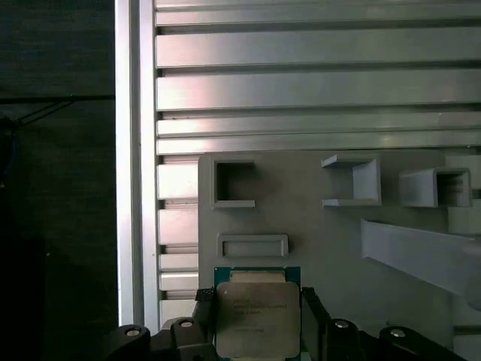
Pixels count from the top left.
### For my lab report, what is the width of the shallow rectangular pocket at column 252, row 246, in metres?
0.020 m

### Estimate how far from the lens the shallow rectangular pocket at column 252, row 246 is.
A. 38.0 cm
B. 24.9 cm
B

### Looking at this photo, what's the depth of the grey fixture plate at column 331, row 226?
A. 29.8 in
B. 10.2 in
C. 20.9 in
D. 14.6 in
B

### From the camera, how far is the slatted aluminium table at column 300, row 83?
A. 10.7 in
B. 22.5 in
A

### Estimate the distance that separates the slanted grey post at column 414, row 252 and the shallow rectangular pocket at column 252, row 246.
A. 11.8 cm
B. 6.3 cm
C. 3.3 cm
A

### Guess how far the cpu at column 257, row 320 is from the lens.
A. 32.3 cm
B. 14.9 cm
B

